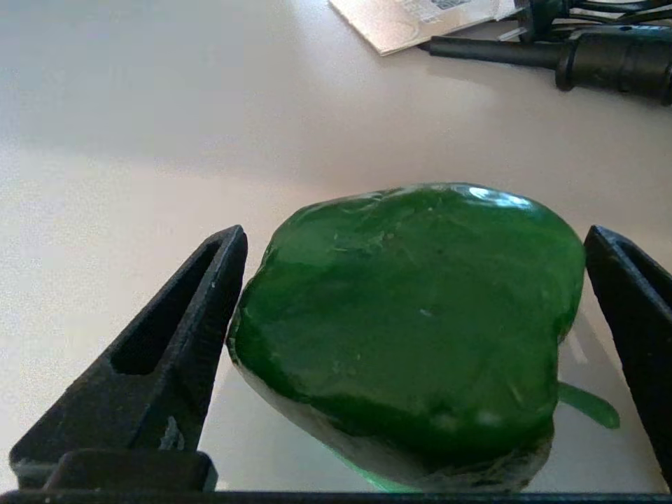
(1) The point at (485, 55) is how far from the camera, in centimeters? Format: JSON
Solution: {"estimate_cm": 24.3}
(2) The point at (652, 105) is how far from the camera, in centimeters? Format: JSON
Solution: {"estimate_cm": 21.6}
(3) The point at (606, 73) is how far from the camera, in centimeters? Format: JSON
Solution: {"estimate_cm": 21.3}
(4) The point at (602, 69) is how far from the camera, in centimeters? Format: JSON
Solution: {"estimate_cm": 21.3}
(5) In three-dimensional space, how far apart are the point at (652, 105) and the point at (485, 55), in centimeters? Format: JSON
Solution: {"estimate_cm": 9.2}
